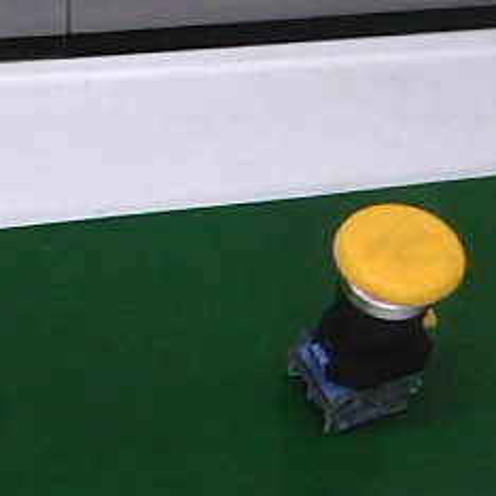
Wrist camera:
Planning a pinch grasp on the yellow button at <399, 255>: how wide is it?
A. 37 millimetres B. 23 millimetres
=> A
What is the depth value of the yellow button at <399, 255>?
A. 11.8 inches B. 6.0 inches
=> A
